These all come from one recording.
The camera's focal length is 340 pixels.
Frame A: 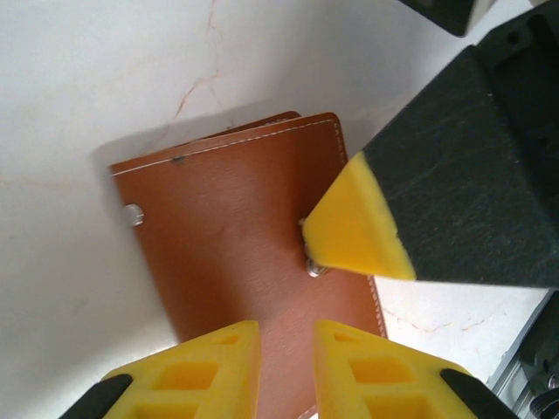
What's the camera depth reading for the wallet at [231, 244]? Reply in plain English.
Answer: From the lens, the wallet at [231, 244] is about 119 millimeters away.
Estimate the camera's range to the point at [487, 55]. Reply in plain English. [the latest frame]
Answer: The scene depth at the point at [487, 55] is 82 millimeters.
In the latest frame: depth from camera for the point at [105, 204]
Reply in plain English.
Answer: The depth of the point at [105, 204] is 107 millimeters.
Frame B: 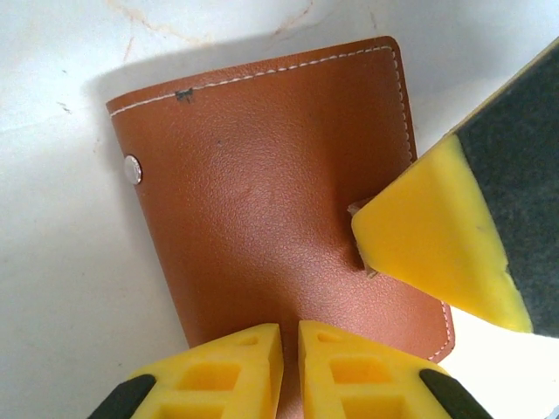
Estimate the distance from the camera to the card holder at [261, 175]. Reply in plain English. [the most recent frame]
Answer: The estimated depth of the card holder at [261, 175] from the camera is 83 millimeters.
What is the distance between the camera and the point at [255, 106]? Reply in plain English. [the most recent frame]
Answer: The camera sees the point at [255, 106] at a depth of 81 millimeters.
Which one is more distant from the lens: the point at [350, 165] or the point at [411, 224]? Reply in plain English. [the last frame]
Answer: Ranking the point at [350, 165] and the point at [411, 224] by depth, the farther comes out as the point at [350, 165].
